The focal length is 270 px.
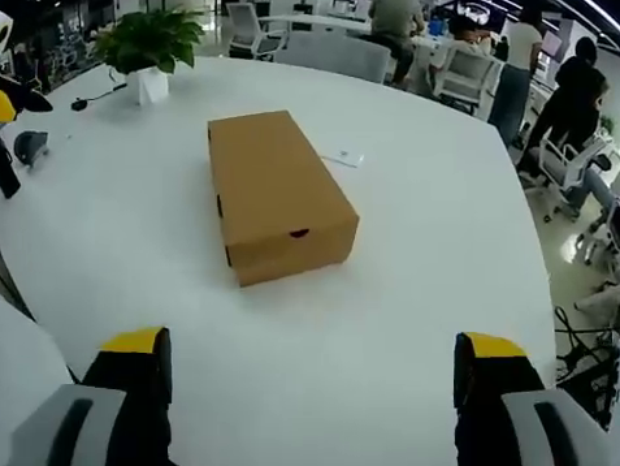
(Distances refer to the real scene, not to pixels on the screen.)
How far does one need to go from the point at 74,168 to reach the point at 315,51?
100.5 centimetres

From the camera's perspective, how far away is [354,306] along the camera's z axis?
0.345 m

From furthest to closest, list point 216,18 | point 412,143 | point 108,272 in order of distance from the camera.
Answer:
point 216,18 > point 412,143 > point 108,272

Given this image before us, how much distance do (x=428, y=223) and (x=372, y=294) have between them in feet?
0.619

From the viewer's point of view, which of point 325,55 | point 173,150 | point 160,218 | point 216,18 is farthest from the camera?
point 216,18

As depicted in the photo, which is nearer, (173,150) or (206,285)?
(206,285)

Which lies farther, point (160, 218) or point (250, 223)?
point (160, 218)

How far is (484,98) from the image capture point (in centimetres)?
183.8

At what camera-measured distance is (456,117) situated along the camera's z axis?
0.827 meters

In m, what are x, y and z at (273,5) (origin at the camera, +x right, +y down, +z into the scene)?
(-0.657, -4.309, 3.866)

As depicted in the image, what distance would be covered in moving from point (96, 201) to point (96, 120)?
462 mm

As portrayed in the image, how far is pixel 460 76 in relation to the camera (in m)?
1.719

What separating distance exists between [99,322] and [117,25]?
0.765 metres

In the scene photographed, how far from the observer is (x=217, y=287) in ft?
1.124

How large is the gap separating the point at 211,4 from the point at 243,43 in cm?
395.3

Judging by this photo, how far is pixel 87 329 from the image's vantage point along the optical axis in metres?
0.264

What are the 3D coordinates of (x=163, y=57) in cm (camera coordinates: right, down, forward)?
(-43.1, -50.7, 59.7)

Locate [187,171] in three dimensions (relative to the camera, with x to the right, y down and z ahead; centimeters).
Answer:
(-24.0, -11.9, 49.0)

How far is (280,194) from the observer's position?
0.332m

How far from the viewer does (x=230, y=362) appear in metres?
0.281

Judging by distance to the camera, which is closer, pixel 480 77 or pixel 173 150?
pixel 173 150

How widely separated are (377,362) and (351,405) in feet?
0.203

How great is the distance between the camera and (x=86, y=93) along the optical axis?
826 millimetres
